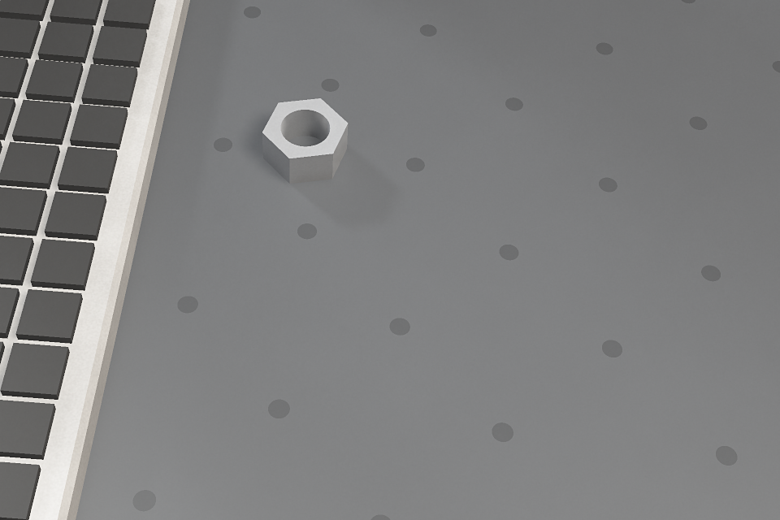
> Hey, which is nearer the camera, the surface at [399, 5] or the surface at [21, 496]? Tell me briefly.
The surface at [21, 496] is closest.
> How much distance separates the camera from the nut @ [308, 124]? Tell me briefly.
Maybe 42.9 cm.
> What's the range from the camera to the surface at [210, 119]? Tell me briefly.
I'd estimate 43.6 cm.
> Could you check which is nearer to the camera, the surface at [740, 440] or the surface at [133, 45]? Tell me briefly.
Going with the surface at [740, 440].
> Find the distance between the surface at [108, 108] and the camera. Tell me briefly.
The depth is 41.3 cm.
